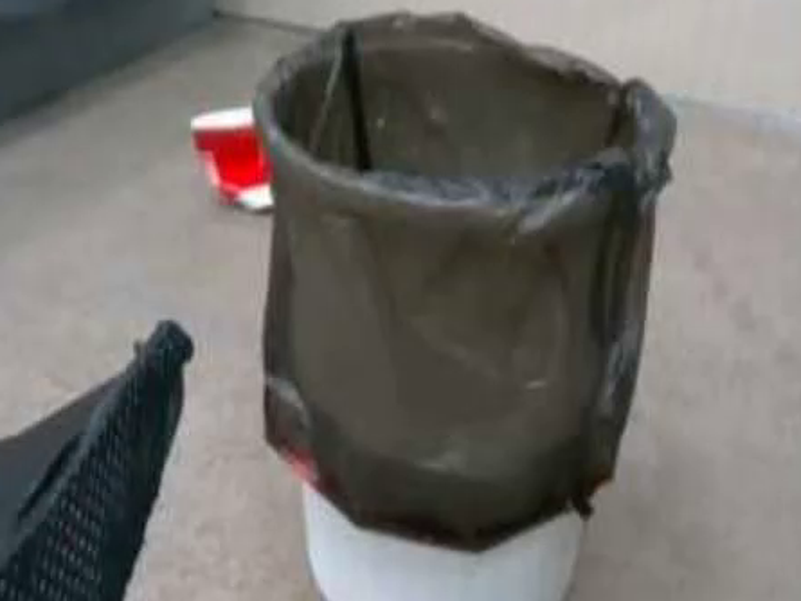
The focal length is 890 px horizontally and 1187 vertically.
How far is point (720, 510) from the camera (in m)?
0.708
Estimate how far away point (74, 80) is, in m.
1.299
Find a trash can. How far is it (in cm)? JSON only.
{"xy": [454, 319], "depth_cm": 45.5}
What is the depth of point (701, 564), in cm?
65.5
